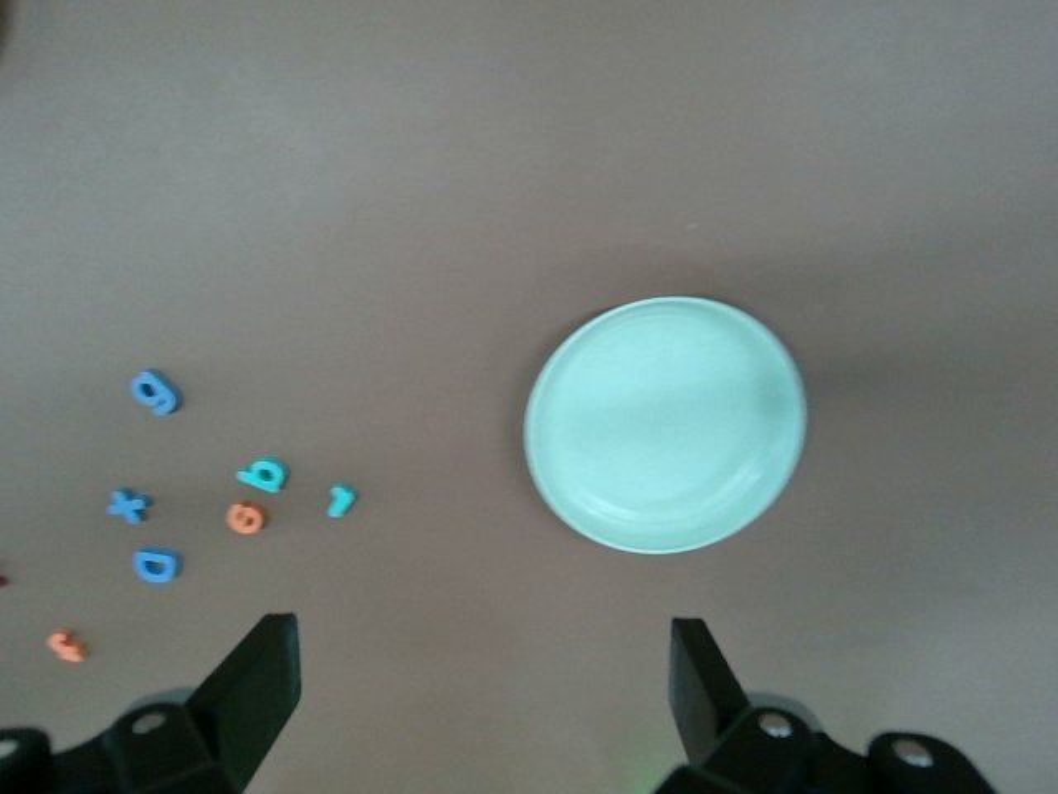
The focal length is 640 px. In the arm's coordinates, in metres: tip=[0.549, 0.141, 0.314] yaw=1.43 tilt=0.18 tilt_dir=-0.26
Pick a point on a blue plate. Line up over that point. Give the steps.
Blue plate: at (667, 414)
Spot straight below the gripper: (523, 353)
Offset right in the image ≈ 0.107 m
Offset up in the image ≈ -0.047 m
Image right, in the arm's axes = (cos(yaw), sin(yaw)) = (cos(1.43), sin(1.43)) = (0.140, 0.990)
Image up, in the arm's axes = (-sin(yaw), cos(yaw)) = (-0.990, 0.140)
Move = offset right · image right + offset up · image up = 0.107 · (0.140, 0.990) + (-0.047) · (-0.990, 0.140) = (0.062, 0.099) m
Goal = tip + move = (0.549, 0.141) + (0.062, 0.099) = (0.611, 0.240) m
Length of the move = √(0.062² + 0.099²) = 0.117 m
Lined up before moving (within 0.02 m)? 0.117 ≥ 0.02, so no
